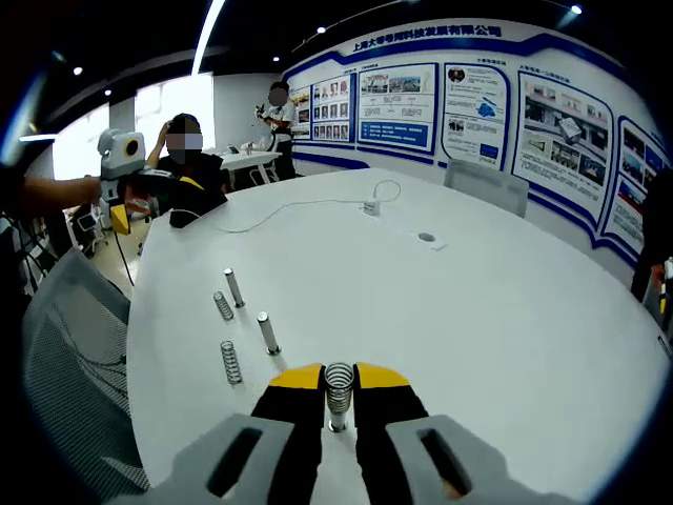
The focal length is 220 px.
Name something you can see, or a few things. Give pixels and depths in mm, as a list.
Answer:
- pin (337, 423): 143 mm

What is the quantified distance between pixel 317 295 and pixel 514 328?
11.88 inches

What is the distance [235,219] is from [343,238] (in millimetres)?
316

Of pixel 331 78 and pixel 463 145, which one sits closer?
pixel 463 145

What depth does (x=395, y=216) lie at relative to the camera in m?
0.566

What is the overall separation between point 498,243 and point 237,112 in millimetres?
4945

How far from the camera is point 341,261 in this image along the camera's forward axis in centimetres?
38.4

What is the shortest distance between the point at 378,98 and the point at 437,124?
0.896 m

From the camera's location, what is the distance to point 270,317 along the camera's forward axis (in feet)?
0.891

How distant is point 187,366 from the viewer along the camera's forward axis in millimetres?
192

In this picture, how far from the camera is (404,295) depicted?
1.023ft

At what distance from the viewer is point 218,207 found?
644mm

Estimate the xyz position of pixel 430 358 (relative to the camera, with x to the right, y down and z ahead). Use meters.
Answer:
(0.102, 0.110, 0.220)

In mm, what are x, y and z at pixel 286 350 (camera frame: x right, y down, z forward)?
(-60, 101, 230)

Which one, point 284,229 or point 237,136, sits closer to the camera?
point 284,229

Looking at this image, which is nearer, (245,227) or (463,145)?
(245,227)

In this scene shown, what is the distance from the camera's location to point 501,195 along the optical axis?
2.641 ft

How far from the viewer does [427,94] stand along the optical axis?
1682mm
